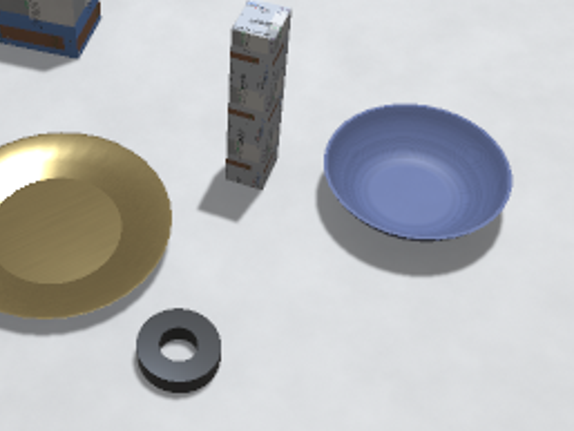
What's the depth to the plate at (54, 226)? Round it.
93 centimeters

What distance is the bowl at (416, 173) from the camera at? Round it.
100 centimeters

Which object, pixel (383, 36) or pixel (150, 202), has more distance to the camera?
pixel (383, 36)

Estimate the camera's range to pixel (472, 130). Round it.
99 centimeters

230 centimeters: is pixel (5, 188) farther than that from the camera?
nope

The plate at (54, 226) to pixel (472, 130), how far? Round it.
39 centimeters

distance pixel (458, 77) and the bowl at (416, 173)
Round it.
14 centimeters

